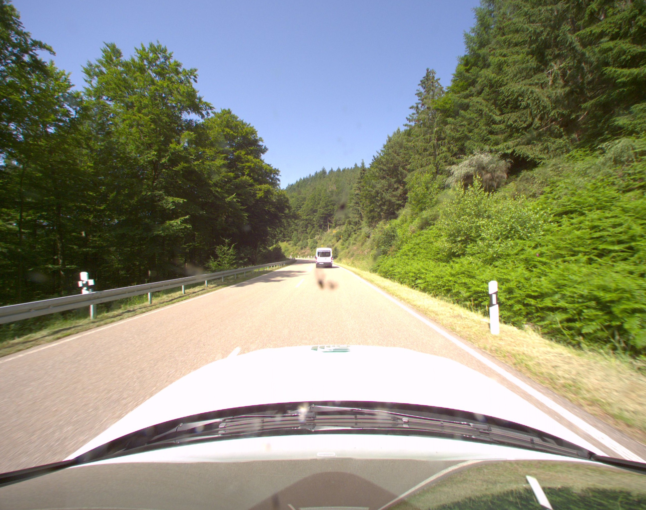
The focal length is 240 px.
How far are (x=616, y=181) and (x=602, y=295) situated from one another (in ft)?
25.6

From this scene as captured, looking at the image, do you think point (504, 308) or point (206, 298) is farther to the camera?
point (206, 298)

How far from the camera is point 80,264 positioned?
28.9 metres

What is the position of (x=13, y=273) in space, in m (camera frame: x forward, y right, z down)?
(20.08, -26.09, 1.65)

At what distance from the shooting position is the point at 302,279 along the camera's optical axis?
15.9 meters

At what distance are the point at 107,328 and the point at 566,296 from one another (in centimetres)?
981

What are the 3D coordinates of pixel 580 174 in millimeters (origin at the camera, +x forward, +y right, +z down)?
(10170, 10631, -3267)

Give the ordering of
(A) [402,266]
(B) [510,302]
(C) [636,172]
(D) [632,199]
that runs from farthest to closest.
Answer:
(A) [402,266], (C) [636,172], (D) [632,199], (B) [510,302]

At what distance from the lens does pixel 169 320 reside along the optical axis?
6096 millimetres

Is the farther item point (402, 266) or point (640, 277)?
point (402, 266)

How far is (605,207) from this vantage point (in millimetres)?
7471

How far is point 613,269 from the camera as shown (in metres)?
5.07

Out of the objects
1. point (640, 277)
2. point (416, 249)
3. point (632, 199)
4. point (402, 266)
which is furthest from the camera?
point (416, 249)

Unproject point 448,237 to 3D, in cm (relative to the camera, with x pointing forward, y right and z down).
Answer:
(1184, 592, -76)

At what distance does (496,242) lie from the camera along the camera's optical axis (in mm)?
9288

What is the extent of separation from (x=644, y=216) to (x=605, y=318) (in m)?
3.37

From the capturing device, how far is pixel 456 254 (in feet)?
40.2

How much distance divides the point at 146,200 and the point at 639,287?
32904mm

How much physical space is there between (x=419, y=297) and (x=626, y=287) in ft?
15.8

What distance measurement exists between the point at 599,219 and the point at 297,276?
1551 cm

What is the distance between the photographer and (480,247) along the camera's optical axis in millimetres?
8926

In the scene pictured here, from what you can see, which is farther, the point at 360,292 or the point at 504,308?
the point at 360,292

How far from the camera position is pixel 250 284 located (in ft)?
45.7
